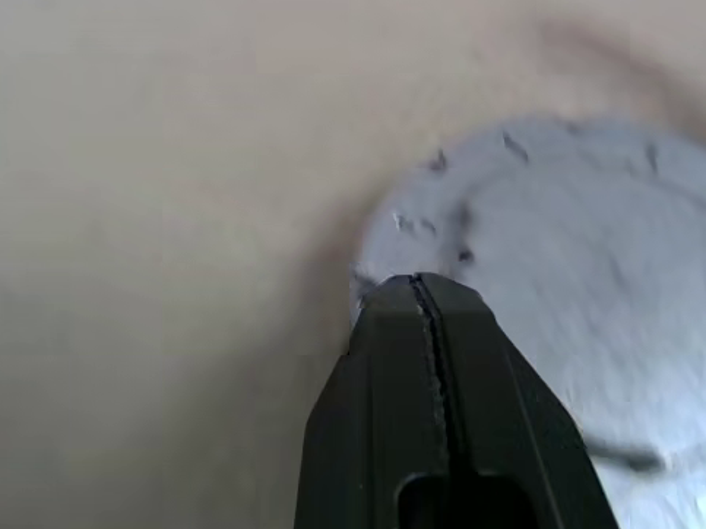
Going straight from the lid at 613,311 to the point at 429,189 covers 4 cm.
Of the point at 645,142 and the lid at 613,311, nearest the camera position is the lid at 613,311.
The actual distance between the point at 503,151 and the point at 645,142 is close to 4 cm.
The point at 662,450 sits 9 cm from the camera.
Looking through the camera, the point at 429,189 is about 12 cm away.
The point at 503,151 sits 13 cm from the camera.
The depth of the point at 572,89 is 19 cm.
